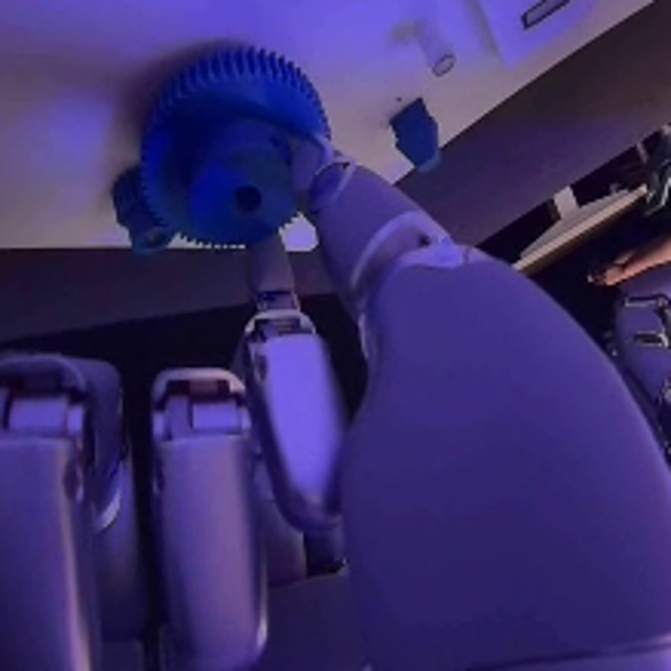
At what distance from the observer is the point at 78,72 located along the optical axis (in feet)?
0.28

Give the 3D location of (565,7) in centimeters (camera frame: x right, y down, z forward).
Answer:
(9.2, -10.8, 13.1)

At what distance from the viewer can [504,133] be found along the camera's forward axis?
255 millimetres

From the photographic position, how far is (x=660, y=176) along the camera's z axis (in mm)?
1060

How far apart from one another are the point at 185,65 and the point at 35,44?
42 millimetres

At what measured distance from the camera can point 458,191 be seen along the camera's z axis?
33.6 cm

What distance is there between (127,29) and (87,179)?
0.05 metres

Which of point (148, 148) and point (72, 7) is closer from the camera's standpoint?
point (72, 7)

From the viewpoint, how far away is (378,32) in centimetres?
12.6

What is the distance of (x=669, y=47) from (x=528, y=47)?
7.09 inches

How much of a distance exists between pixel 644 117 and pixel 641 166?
1169mm

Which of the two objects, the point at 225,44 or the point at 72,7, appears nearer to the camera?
the point at 72,7

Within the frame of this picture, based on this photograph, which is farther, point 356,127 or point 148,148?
point 356,127

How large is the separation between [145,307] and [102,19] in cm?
19.8

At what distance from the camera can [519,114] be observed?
23.5cm

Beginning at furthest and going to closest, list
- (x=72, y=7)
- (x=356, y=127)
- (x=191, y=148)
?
(x=356, y=127), (x=191, y=148), (x=72, y=7)

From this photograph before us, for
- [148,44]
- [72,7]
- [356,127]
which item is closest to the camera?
[72,7]

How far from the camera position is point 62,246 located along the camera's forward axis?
0.14 metres

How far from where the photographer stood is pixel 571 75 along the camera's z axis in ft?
0.68

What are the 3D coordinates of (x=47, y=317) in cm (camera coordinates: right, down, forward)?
(-15.8, -0.8, 19.6)

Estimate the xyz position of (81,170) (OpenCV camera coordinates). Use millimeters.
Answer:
(-83, -42, 117)

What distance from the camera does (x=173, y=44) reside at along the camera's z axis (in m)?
0.10

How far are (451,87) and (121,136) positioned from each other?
142 millimetres
